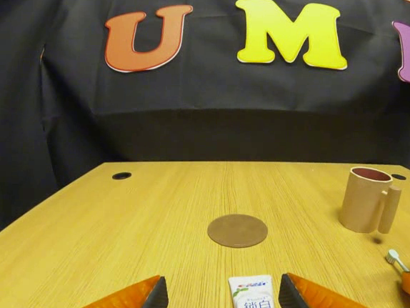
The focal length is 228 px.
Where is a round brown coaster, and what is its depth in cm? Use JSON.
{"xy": [237, 231], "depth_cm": 32.6}
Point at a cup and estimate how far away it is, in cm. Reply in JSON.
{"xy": [368, 199], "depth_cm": 28.1}
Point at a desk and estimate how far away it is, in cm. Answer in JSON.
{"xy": [114, 232], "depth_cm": 31.3}
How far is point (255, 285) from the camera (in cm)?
20.6
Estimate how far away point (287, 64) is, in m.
0.561
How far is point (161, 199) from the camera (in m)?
0.431
